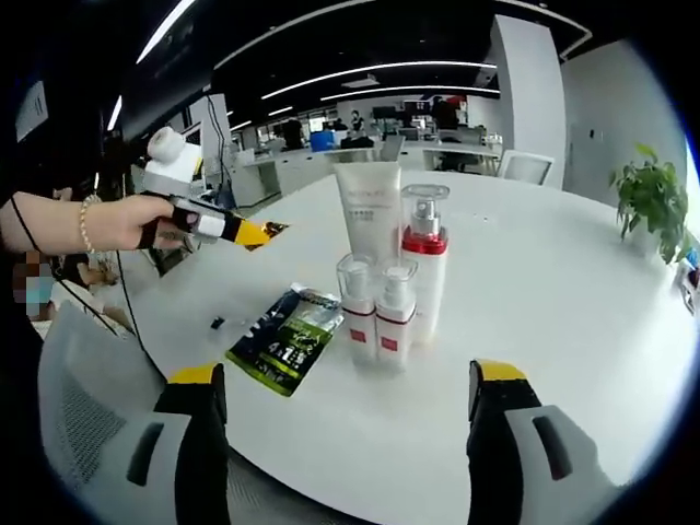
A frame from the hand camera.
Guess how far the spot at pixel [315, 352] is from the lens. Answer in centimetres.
24.8 centimetres
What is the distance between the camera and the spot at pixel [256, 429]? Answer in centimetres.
16.9 centimetres
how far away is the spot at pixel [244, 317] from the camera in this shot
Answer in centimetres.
31.3 centimetres
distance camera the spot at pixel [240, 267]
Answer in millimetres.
446 millimetres
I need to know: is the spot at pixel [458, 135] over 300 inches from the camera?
No
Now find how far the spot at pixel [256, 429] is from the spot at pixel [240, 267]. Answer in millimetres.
344 millimetres
